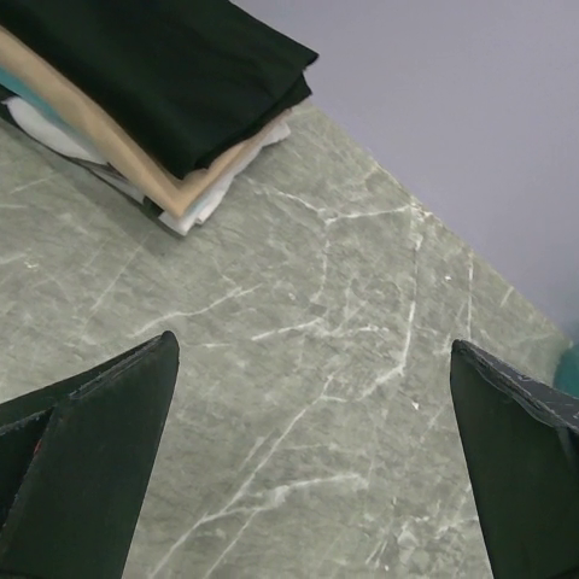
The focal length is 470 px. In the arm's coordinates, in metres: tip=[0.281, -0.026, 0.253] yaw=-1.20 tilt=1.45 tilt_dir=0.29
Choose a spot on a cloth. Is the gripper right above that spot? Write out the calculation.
Cloth: pixel (192, 75)
Spot straight below the gripper: (108, 464)
Error right in the picture ≈ -0.034 m, after correcting for the viewing angle (in raw pixels, the point is right of the landing spot)
Error up in the picture ≈ 0.269 m
Picture right, in the arm's axes = (cos(yaw), sin(yaw)) = (cos(-1.20), sin(-1.20)) = (0.362, -0.932)
Picture up, in the arm's axes = (-sin(yaw), cos(yaw)) = (0.932, 0.362)
Move = error right × picture right + error up × picture up = -0.034 × (0.362, -0.932) + 0.269 × (0.932, 0.362) = (0.238, 0.129) m
Goal = tip + move = (0.281, -0.026) + (0.238, 0.129) = (0.519, 0.103) m
Length of the move = √(0.238² + 0.129²) = 0.271 m
Lined up (within 0.02 m)? 0.271 ≥ 0.02, so no
